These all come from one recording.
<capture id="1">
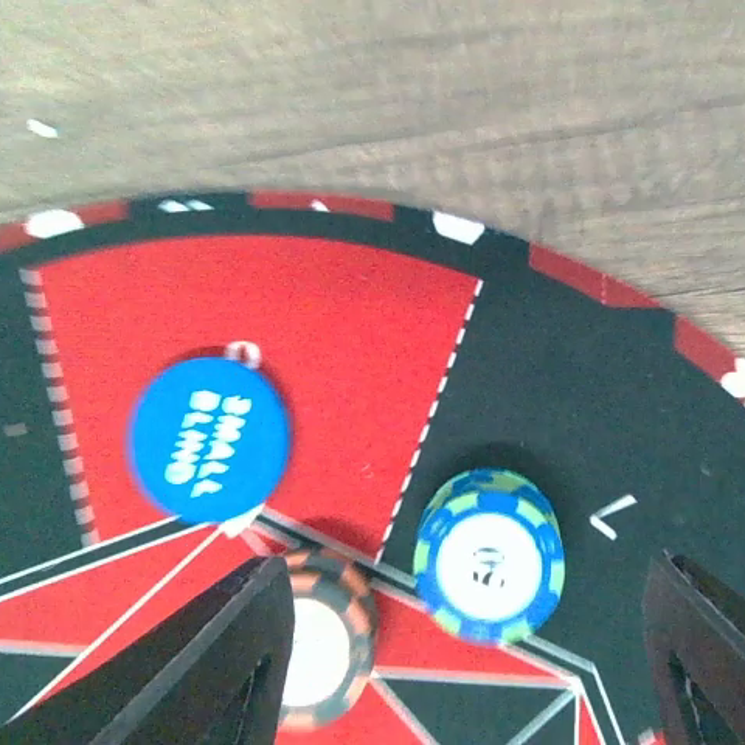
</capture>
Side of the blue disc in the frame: left.
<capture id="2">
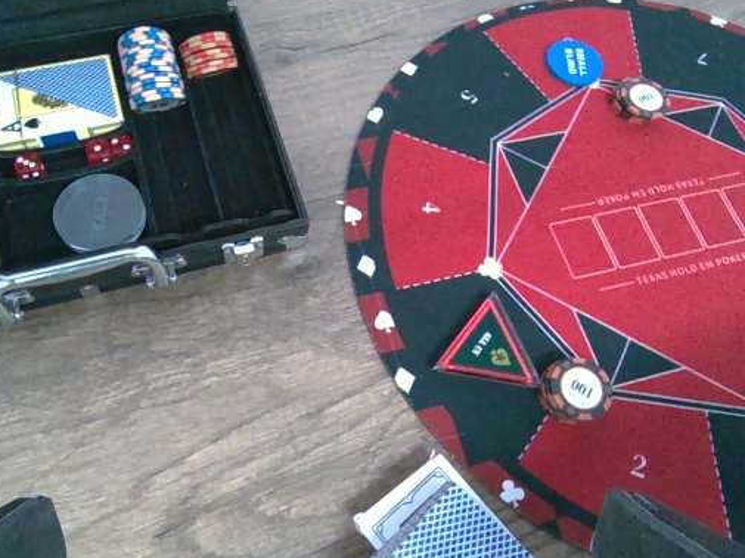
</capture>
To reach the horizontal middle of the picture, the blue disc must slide left.
